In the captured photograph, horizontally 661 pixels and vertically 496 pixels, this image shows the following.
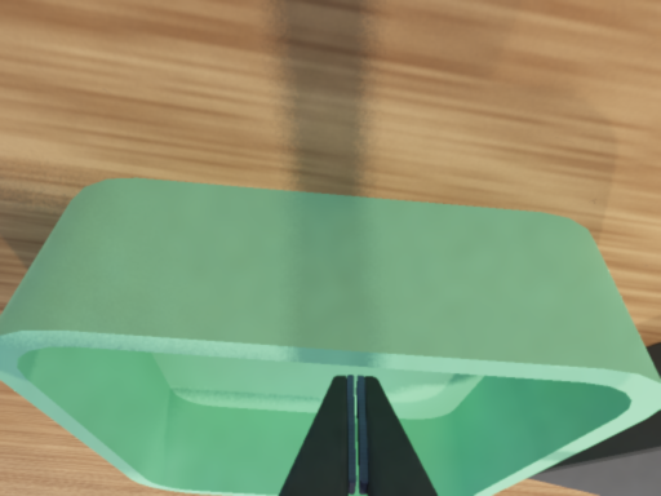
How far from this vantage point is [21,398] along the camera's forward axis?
0.205 m

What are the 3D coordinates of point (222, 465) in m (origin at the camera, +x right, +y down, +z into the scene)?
(-0.046, 0.092, 0.179)

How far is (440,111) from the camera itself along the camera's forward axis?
7.7 centimetres

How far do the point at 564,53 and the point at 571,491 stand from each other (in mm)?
359

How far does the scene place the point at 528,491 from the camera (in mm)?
324

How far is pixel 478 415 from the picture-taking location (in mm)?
160

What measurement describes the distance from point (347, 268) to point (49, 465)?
0.356 m

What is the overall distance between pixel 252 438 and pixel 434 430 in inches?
3.21

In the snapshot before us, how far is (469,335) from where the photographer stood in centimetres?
7.4

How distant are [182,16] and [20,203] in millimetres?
66

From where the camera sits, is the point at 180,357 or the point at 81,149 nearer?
the point at 81,149

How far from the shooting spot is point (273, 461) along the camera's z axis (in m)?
0.181

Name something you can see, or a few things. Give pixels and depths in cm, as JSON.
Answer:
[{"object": "tray", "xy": [319, 310], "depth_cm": 7.5}]

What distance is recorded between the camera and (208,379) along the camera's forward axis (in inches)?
6.68

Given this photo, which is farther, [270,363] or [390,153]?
[270,363]

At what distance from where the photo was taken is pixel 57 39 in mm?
70

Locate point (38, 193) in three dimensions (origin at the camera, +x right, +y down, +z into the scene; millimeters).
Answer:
(-67, -13, 97)
